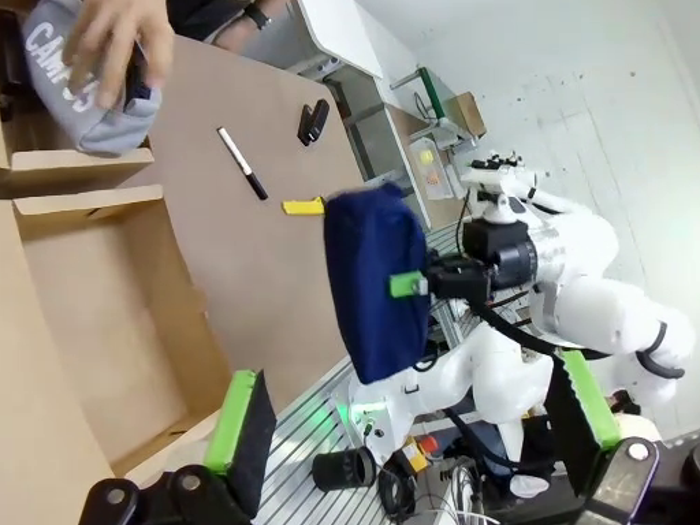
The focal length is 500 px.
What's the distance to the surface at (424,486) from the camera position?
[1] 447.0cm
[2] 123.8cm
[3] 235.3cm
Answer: 2
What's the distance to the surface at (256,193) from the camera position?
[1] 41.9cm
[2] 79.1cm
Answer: 2
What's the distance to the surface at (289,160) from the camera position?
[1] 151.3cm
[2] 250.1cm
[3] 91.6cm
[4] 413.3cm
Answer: 3
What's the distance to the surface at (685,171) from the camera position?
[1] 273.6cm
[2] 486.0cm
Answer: 1
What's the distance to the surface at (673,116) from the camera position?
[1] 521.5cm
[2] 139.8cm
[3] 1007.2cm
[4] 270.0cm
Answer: 4
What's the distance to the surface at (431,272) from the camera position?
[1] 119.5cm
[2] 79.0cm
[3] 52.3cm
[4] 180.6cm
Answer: 3
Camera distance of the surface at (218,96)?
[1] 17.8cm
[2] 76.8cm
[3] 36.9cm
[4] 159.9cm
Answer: 2
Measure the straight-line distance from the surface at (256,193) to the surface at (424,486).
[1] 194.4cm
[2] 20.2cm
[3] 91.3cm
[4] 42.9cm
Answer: 3
